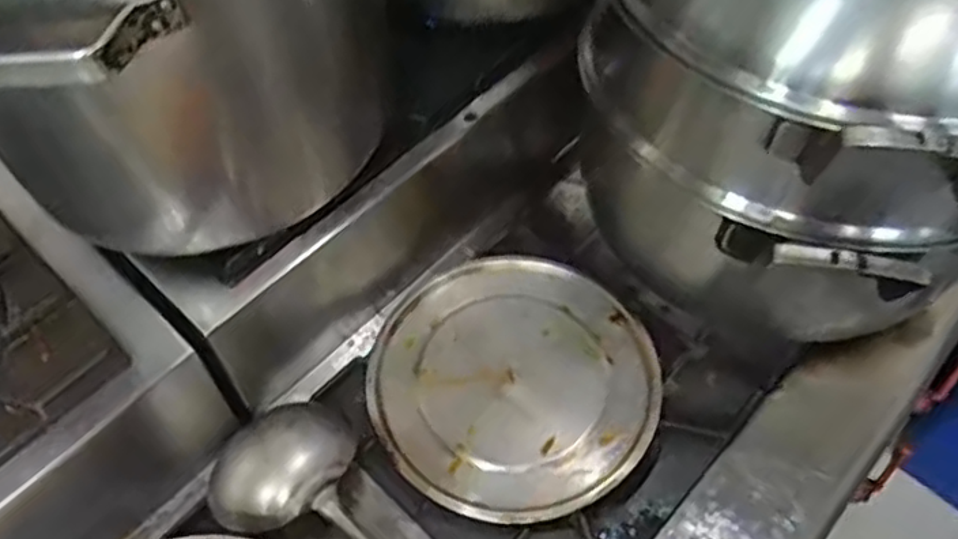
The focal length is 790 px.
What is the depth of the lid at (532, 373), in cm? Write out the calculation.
Edges: (364, 392), (663, 392)
Actual size ≈ 27.3 cm
Apparent size = 663 - 364 = 299 px
Depth = focal length × actual size / apparent size = 790 × 27.3 / 299 = 72.1 cm
